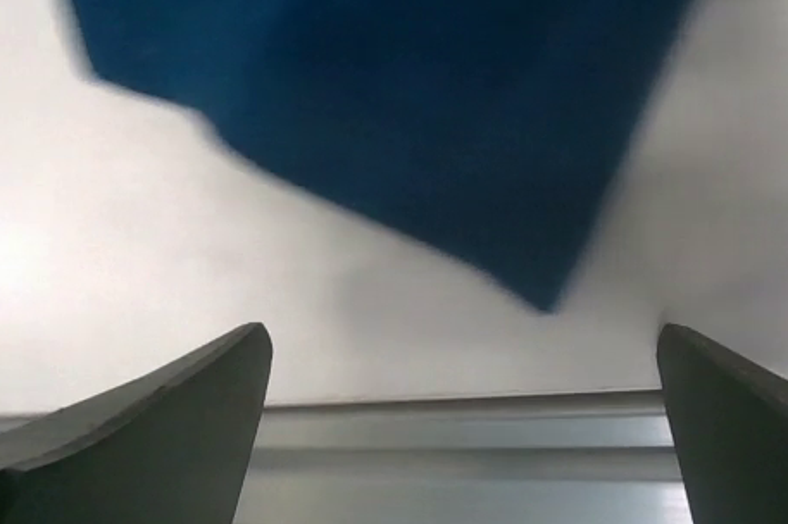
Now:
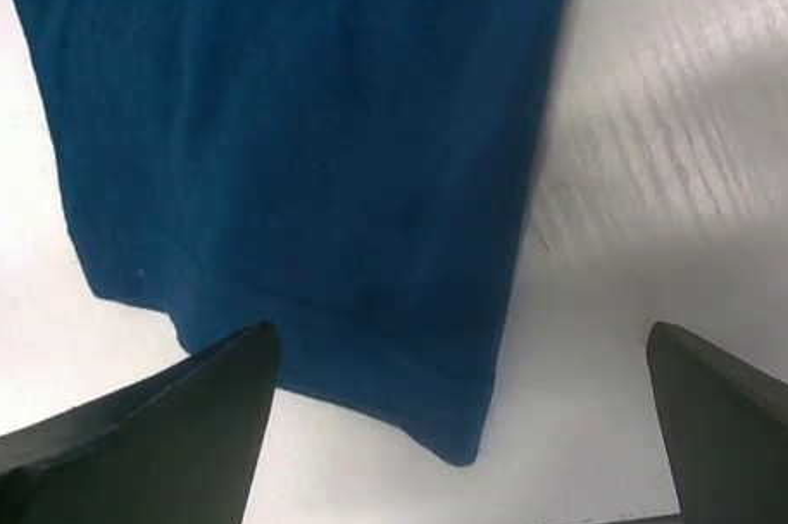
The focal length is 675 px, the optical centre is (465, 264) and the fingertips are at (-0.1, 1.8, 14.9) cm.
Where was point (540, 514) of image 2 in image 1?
[617, 374]
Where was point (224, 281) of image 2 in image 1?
[279, 66]
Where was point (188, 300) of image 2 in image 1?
[224, 93]
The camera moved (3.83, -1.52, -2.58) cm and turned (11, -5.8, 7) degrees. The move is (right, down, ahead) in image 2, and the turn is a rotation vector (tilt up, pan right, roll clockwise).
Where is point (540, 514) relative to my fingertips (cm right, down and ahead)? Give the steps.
In image 1: (617, 374)
Lens distortion: small
Corrected for the turn = (617, 374) rotated by (-11, 5.8, -7) degrees = (722, 493)
Shift in x = 722 - 540 = 182 px
Pixels from centre = 722 - 465 = 257 px
Depth = (focal length * move right - pixels from centre * move ahead) / shift = (675 * 3.83 - 257 * (-2.58)) / 182 = (2585.25 - (-663.06)) / 182 = 3248.31 / 182 = 17.8 cm
Right of the camera = (x - centre x) * depth / focal length = (540 - 465) * 17.8 / 675 = 2.0 cm
Down from the camera = (y - centre y) * depth / focal length = (514 - 264) * 17.8 / 675 = 6.6 cm
Offset = (right, down, depth) - fingertips = (2.0, 6.6, 17.8) - (-0.1, 1.8, 14.9) = (2.1, 4.8, 2.9) cm
Would closing now pinch that exact spot? no
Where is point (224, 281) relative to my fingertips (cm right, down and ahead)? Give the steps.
In image 1: (279, 66)
Lens distortion: small
Corrected for the turn = (279, 66) rotated by (-11, 5.8, -7) degrees = (342, 222)
Shift in x = 342 - 224 = 118 px
Pixels from centre = 342 - 465 = -123 px
Depth = (focal length * move right - pixels from centre * move ahead) / shift = (675 * 3.83 - (-123) * (-2.58)) / 118 = (2585.25 - 317.34) / 118 = 2267.91 / 118 = 19.2 cm
Right of the camera = (x - centre x) * depth / focal length = (224 - 465) * 19.2 / 675 = -6.9 cm
Down from the camera = (y - centre y) * depth / focal length = (281 - 264) * 19.2 / 675 = 0.5 cm
Offset = (right, down, depth) - fingertips = (-6.9, 0.5, 19.2) - (-0.1, 1.8, 14.9) = (-6.8, -1.3, 4.3) cm
Would closing now pinch that exact spot? no
